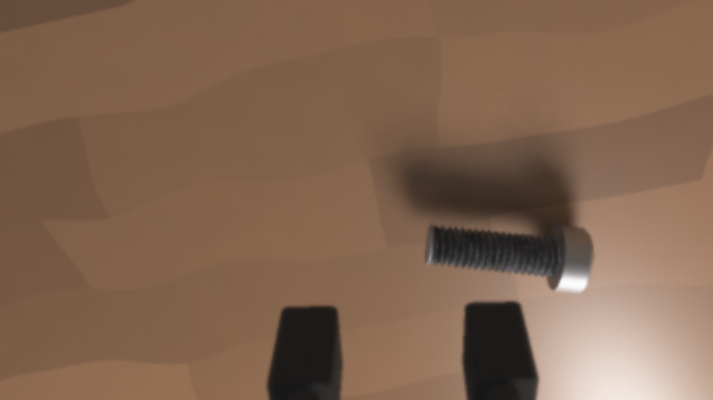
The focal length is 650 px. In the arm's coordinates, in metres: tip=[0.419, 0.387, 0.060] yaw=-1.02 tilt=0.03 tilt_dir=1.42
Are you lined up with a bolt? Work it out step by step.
Bolt: pixel (517, 254)
Going straight down, the gripper lands at: (405, 46)
Error right in the image ≈ 0.040 m
Error up in the image ≈ -0.075 m
Image right, in the arm's axes = (cos(yaw), sin(yaw)) = (cos(-1.02), sin(-1.02)) = (0.523, -0.852)
Image up, in the arm's axes = (-sin(yaw), cos(yaw)) = (0.852, 0.523)
Move = error right × image right + error up × image up = 0.040 × (0.523, -0.852) + (-0.075) × (0.852, 0.523) = (-0.043, -0.073) m
Target = tip + move = (0.419, 0.387) + (-0.043, -0.073) = (0.376, 0.314) m
Length of the move = √((-0.043)² + (-0.073)²) = 0.085 m
Lined up (within 0.02 m)? 0.085 ≥ 0.02, so no
